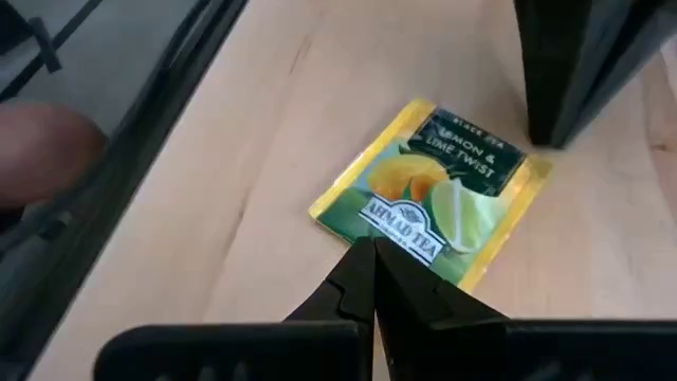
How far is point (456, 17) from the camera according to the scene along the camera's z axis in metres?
0.196

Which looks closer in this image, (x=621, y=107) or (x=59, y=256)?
(x=59, y=256)

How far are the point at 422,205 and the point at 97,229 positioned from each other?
0.432 ft

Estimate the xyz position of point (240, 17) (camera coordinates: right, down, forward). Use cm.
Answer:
(-6.2, -10.4, 20.5)

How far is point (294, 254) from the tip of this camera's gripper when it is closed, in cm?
3.7

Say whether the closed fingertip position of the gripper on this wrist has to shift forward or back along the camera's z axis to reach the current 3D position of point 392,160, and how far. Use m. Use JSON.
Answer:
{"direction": "forward", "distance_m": 0.039}

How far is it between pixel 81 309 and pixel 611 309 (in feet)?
0.614

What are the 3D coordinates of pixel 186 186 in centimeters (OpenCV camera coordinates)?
(-6.8, -0.2, 14.8)

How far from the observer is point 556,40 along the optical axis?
0.414ft

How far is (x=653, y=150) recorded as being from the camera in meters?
0.146

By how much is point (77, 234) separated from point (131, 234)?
0.022m

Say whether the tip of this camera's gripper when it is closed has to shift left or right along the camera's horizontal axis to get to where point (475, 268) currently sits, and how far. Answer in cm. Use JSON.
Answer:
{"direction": "right", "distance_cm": 3.6}

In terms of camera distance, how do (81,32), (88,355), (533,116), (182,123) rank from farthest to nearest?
(81,32) > (182,123) > (533,116) > (88,355)

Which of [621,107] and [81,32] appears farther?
[81,32]

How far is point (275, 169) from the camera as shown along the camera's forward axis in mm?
150

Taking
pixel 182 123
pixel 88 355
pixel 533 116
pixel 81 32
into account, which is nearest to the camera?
pixel 88 355

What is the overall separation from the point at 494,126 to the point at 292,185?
3.73 inches

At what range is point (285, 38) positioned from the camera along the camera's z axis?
0.193 m

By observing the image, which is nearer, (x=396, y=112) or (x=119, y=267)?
(x=119, y=267)

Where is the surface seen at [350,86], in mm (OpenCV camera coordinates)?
(3, -53, 172)

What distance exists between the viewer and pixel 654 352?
0.036 m

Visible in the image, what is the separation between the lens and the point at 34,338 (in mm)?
119

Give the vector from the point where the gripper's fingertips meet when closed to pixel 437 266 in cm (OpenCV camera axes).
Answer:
(2.2, 0.8, 1.3)

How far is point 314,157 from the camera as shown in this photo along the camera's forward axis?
153 mm

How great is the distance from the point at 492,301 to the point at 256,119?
127mm

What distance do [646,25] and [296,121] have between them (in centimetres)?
13.7

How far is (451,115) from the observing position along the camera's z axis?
0.157 m
